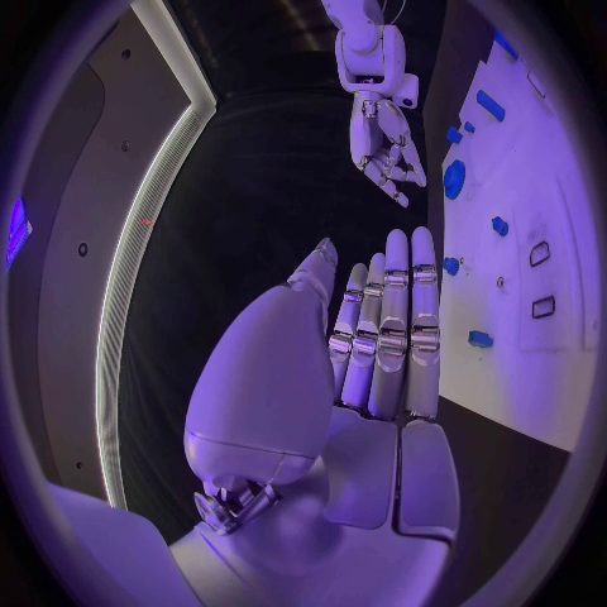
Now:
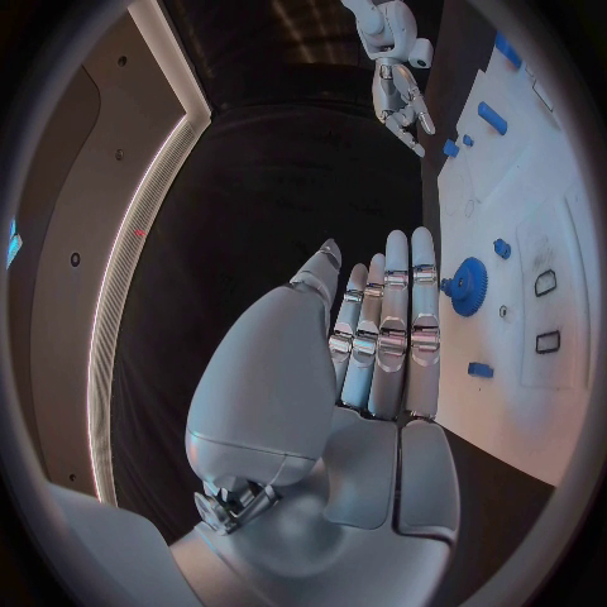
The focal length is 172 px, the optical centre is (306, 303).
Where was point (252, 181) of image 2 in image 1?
[259, 168]
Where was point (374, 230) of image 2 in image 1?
[380, 216]
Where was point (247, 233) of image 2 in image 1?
[254, 218]
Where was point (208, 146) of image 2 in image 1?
[213, 135]
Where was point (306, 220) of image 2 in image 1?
[313, 205]
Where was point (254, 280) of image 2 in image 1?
[262, 263]
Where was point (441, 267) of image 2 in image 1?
[444, 247]
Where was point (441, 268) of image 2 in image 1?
[444, 248]
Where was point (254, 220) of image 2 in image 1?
[262, 206]
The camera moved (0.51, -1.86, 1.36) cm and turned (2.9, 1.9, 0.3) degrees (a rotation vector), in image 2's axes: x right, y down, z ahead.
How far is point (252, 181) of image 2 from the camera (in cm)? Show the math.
In image 1: (259, 168)
Lens distortion: too large to triangulate
Depth by eye ≈ 83.5 cm
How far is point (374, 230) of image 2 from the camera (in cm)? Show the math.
In image 1: (380, 216)
Lens distortion: too large to triangulate
Depth by eye ≈ 60.1 cm
